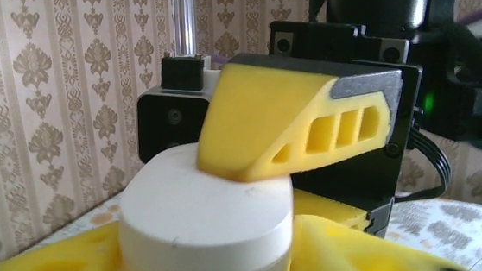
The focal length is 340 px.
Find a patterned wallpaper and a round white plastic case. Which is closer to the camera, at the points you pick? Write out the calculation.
Patterned wallpaper: at (24, 78), depth ≈ 54.3 cm
Round white plastic case: at (206, 233), depth ≈ 6.5 cm
Compare the depths: 6.5 < 54.3
Answer: round white plastic case
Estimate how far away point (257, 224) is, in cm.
6.8
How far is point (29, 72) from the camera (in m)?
0.55
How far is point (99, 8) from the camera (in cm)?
66.5
